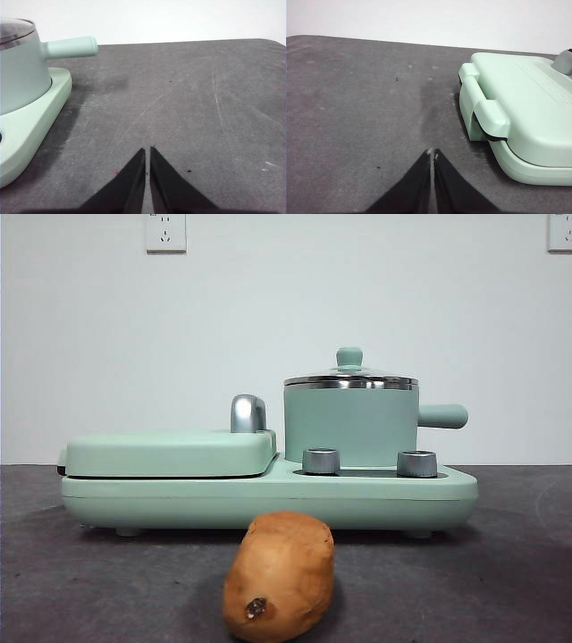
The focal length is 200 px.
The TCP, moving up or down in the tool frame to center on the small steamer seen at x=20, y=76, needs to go 1.3cm up.
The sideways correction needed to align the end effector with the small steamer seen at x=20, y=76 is 16.6cm left.
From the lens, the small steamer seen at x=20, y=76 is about 26.6cm away.
